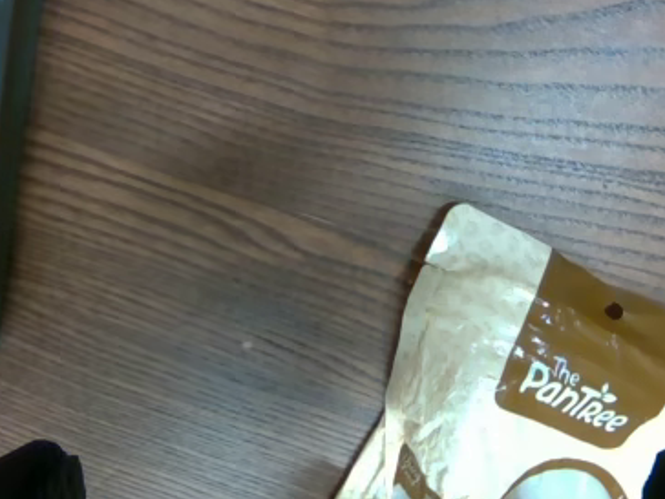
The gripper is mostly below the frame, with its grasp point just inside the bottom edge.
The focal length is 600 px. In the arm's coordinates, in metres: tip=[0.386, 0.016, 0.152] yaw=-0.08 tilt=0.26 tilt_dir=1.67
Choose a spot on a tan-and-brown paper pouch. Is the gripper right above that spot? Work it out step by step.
Tan-and-brown paper pouch: at (558, 381)
Spot straight below the gripper: (369, 274)
Offset right in the image ≈ 0.074 m
Offset up in the image ≈ -0.034 m
Image right, in the arm's axes = (cos(yaw), sin(yaw)) = (cos(-0.08), sin(-0.08)) = (0.997, -0.080)
Image up, in the arm's axes = (-sin(yaw), cos(yaw)) = (0.080, 0.997)
Move = offset right × image right + offset up × image up = 0.074 × (0.997, -0.080) + (-0.034) × (0.080, 0.997) = (0.071, -0.040) m
Target = tip + move = (0.386, 0.016) + (0.071, -0.040) = (0.457, -0.024) m
Length of the move = √(0.071² + (-0.040)²) = 0.081 m
Lined up (within 0.02 m)? 0.081 ≥ 0.02, so no
